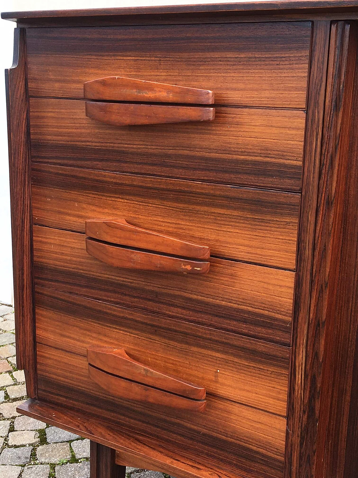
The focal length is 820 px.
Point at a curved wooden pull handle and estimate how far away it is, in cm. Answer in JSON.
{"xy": [144, 91], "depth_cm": 125.3}
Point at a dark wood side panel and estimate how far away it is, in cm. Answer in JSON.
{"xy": [22, 212], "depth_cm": 146.0}
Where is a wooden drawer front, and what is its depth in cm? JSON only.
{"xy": [177, 60], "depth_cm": 124.4}
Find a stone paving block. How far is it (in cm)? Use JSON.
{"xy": [53, 452], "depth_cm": 195.3}
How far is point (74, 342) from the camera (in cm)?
146.1
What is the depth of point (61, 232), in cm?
142.8
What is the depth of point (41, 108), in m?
1.40
